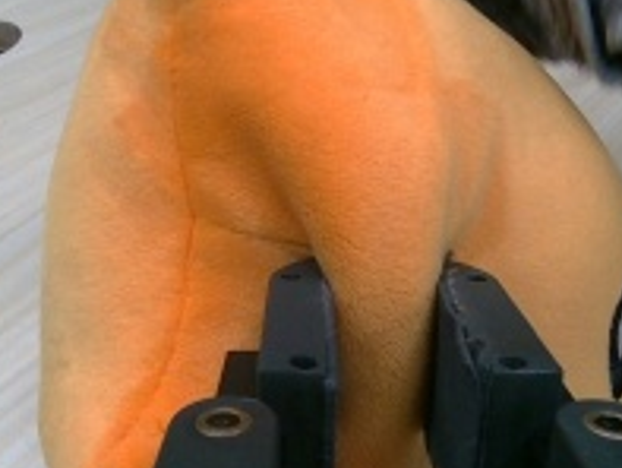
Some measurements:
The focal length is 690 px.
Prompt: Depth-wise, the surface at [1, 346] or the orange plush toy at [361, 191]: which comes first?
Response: orange plush toy at [361, 191]

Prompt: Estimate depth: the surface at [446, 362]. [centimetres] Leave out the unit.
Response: 8.9

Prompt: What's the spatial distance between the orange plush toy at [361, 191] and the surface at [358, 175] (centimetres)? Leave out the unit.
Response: 0.2

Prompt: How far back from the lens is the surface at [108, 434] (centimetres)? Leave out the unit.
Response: 10.4

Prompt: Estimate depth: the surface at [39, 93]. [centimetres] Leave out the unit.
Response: 33.3

